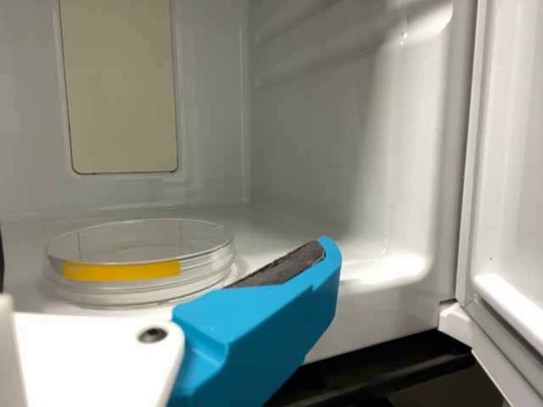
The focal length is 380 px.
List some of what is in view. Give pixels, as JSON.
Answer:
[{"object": "petri dish", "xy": [141, 255]}, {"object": "yellow strip", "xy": [123, 270]}]

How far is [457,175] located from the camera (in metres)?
0.175

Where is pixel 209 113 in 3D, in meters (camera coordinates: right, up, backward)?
(-0.063, 0.093, -0.395)

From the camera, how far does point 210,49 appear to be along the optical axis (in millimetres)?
381

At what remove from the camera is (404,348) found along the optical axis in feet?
0.552

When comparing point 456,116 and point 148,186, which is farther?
point 148,186

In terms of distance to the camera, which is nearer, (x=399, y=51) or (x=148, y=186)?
(x=399, y=51)

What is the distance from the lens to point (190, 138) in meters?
0.395

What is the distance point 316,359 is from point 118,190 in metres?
0.287

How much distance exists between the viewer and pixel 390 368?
0.157 m

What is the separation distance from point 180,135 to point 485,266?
0.307 meters

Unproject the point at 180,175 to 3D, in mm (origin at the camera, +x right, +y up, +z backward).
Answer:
(-95, 28, -397)

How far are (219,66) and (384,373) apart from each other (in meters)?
0.326

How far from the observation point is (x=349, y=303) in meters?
0.158

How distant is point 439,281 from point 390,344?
0.118ft

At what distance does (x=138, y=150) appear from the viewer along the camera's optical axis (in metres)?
0.378

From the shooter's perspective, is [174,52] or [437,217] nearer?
[437,217]

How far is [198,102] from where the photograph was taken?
1.277 feet
